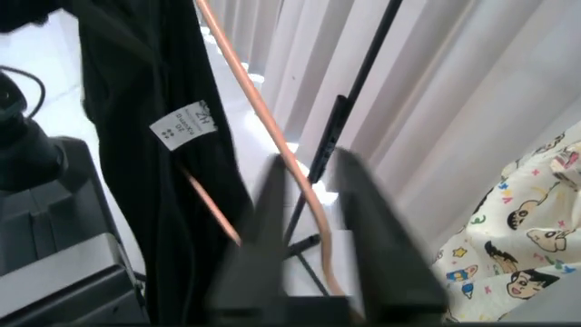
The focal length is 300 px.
> What distance separates pixel (23, 138) from the camera, in inches? No need to be exact. Format: JSON
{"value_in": 15}
> Estimate how far from the lens pixel (444, 167) is. Measure in inches. No need to be exact. Format: JSON
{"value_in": 38}
> Would pixel (487, 108) be more than 15 in from the camera in this shot? Format: JSON
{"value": true}
> What's the camera's distance to pixel (537, 229), in inches? No need to be exact. Format: JSON
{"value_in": 16}
> If I'm looking through this camera, how far away is pixel (498, 62), in inches? No need to be exact. Format: JSON
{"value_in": 30}
> Work out how far pixel (444, 167) is from pixel (23, 138). Measure in inches. No need to be exact. Format: JSON
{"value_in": 41}
